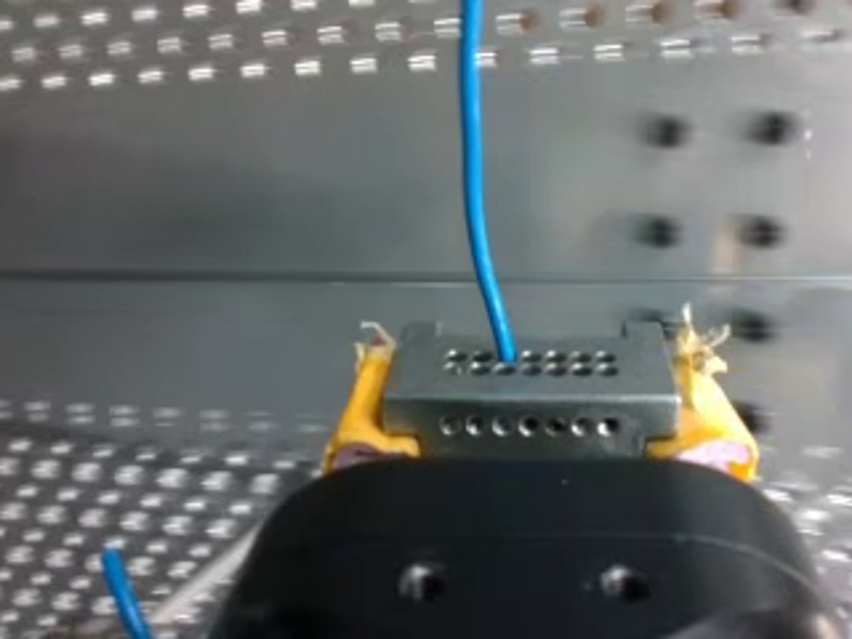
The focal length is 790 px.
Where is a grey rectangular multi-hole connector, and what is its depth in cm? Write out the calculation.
Pixel: (581, 400)
Edge pixels: (387, 390), (674, 390)
Apparent span = 674 − 387 = 287 px
Actual span ≈ 4.1 cm
Distance = focal length × actual span / apparent span = 790 × 4.1 / 287 = 11.3 cm
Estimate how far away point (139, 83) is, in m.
0.280
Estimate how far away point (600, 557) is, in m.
0.075
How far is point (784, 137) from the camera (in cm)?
23.7
